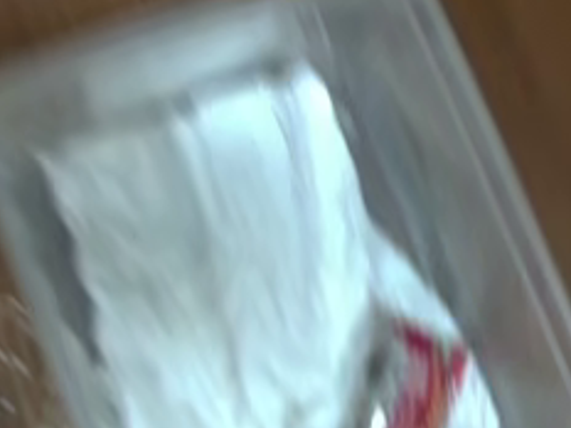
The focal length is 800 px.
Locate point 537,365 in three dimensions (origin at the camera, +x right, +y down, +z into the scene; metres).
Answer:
(0.130, 0.078, 0.399)

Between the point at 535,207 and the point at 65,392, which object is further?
the point at 535,207

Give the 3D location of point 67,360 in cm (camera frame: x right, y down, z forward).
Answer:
(-9.7, 6.6, 37.3)

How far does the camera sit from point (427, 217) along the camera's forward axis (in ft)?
1.284

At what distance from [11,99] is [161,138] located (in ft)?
0.271

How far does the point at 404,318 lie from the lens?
1.252ft

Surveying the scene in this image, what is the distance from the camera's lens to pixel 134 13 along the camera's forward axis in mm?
401

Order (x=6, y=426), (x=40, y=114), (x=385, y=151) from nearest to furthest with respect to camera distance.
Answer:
1. (x=40, y=114)
2. (x=6, y=426)
3. (x=385, y=151)

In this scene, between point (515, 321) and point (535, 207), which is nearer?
point (515, 321)

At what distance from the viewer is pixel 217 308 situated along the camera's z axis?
36.8cm

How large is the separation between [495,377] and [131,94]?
0.217m

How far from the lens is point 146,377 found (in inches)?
14.12

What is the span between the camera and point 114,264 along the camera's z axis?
0.365 meters

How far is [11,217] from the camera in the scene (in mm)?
377

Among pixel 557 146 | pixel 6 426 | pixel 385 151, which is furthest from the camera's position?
pixel 557 146

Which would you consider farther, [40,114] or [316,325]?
[316,325]

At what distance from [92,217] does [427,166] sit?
0.514ft

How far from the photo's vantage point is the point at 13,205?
0.377 meters

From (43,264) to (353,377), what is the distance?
151mm

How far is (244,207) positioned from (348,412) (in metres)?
0.106

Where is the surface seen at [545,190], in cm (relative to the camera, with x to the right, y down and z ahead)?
(14.4, -1.3, 42.9)

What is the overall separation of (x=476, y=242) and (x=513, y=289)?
0.107ft

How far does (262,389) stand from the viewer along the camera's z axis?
0.365 metres
